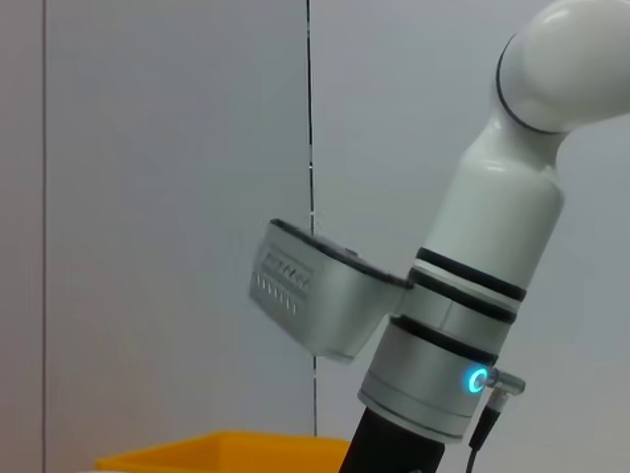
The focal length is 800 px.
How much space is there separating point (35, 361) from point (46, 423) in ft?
0.154

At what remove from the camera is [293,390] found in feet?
2.922

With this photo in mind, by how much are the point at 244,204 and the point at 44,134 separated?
25.9 cm

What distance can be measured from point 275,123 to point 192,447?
0.398 m

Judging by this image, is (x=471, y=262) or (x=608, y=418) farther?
(x=608, y=418)

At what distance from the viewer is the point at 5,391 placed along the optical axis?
0.566 meters

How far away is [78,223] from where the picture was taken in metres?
0.634

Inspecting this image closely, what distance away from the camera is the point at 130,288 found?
0.678m

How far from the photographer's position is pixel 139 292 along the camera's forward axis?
0.688 meters

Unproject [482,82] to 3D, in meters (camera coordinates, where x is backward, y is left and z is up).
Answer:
(-0.880, -0.182, 0.167)

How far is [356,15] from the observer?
953mm

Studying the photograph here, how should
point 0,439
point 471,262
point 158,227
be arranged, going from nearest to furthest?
1. point 471,262
2. point 0,439
3. point 158,227

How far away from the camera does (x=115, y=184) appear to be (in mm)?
673

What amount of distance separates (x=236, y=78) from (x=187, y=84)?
0.084 metres

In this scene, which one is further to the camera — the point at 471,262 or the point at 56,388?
the point at 56,388

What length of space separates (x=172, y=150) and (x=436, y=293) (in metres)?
0.419

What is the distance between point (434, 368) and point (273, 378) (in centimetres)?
50.0

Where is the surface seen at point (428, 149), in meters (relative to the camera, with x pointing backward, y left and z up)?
(-0.901, -0.127, 0.098)

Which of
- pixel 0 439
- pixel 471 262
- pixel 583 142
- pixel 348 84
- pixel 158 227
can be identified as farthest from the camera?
pixel 348 84

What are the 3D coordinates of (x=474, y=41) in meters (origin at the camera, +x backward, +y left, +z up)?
(-0.888, -0.175, 0.214)

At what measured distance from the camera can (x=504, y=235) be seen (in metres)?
0.381

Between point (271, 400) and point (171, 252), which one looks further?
point (271, 400)

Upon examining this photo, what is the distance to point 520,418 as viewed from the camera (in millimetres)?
835
